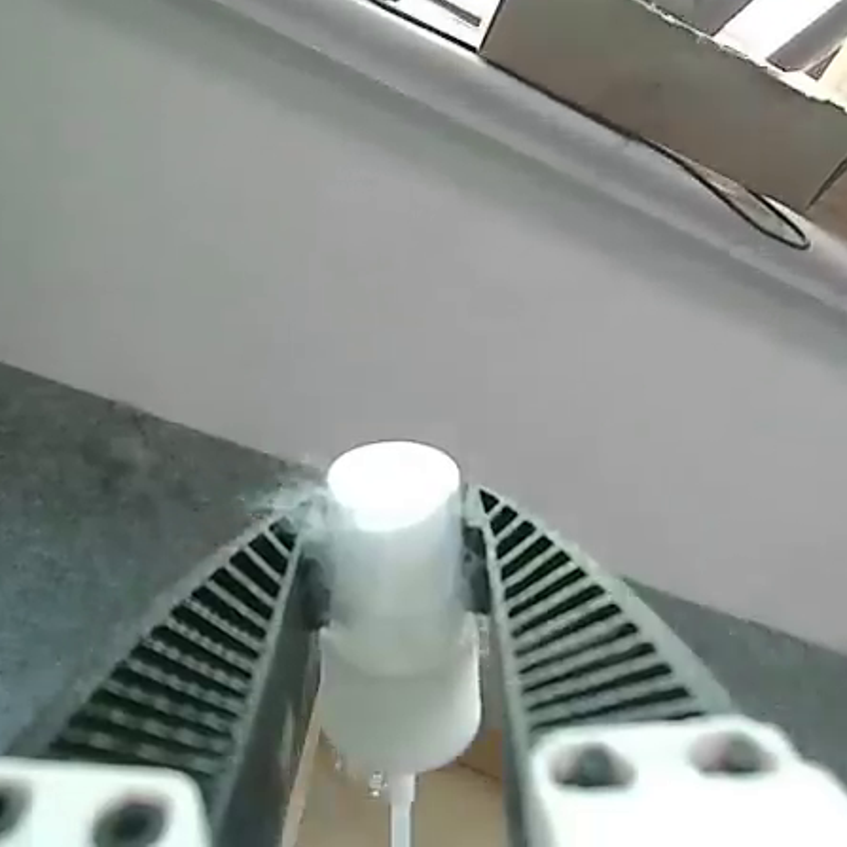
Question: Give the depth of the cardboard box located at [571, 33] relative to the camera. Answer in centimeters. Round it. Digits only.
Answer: 48

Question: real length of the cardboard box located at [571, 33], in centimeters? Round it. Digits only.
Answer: 22

